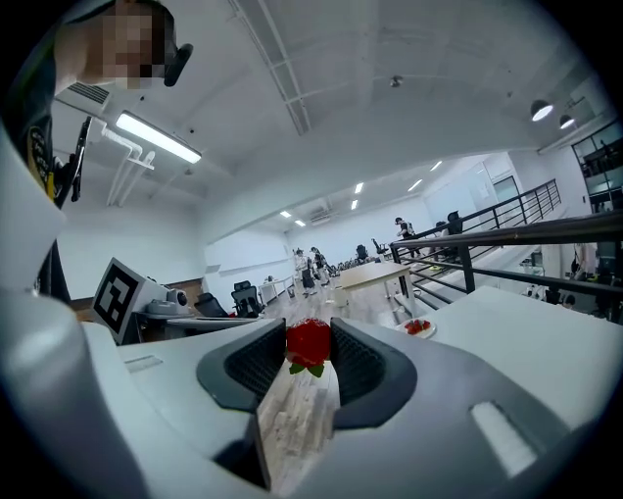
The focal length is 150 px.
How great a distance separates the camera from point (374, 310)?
2.37 meters

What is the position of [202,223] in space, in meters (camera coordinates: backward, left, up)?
(-2.966, 2.563, 0.617)

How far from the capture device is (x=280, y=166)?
8.256 feet

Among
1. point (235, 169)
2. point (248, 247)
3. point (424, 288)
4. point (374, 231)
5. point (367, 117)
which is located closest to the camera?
point (424, 288)

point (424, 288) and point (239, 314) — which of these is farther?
point (239, 314)

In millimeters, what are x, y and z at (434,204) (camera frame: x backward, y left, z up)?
(-5046, -5209, 1893)

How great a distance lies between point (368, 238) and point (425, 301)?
4283 millimetres

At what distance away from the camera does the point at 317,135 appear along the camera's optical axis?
2326 mm

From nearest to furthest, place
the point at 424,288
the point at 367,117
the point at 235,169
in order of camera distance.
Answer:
the point at 424,288, the point at 367,117, the point at 235,169

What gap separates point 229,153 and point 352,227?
4.71 m

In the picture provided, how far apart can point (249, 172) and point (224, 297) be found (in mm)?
2936

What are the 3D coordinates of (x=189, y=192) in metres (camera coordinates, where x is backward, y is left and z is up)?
(-2.506, 2.617, 1.216)

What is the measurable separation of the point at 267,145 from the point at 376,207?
455.3 centimetres

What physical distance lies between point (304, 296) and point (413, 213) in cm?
543.5

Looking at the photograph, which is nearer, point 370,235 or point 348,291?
point 348,291

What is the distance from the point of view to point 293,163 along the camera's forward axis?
8.107 ft

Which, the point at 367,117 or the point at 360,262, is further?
the point at 360,262

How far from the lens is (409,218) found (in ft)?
17.47

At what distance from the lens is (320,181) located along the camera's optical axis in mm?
2432

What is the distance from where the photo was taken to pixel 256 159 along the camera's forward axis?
2.58 meters

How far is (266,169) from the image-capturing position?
2.57 m

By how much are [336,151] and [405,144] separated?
4.263ft

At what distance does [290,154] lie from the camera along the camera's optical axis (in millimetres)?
2458
